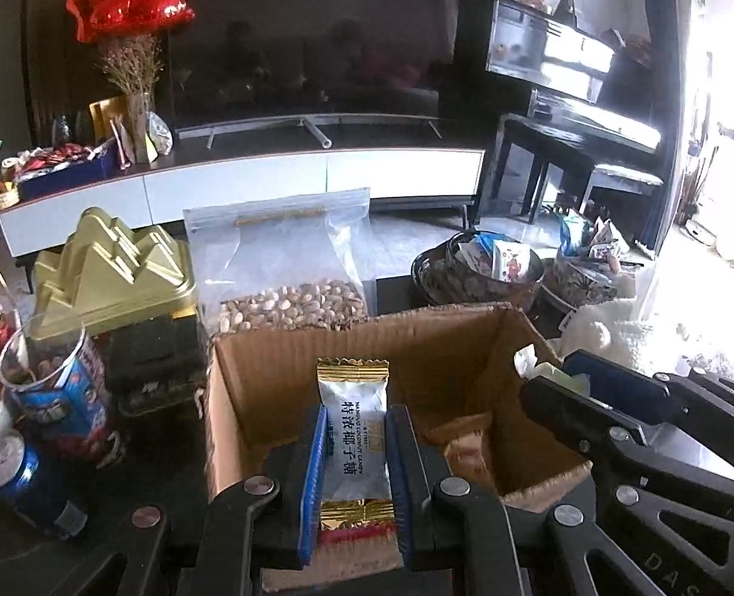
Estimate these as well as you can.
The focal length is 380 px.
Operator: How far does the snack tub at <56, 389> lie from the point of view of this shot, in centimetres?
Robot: Approx. 20.9 cm
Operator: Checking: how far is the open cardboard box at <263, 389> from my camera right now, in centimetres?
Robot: Approx. 27.6 cm
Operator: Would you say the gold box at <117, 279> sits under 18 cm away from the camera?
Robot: No
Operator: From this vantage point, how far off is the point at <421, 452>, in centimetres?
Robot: Approx. 9.2 cm
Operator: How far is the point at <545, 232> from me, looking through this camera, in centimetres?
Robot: Approx. 179.4 cm
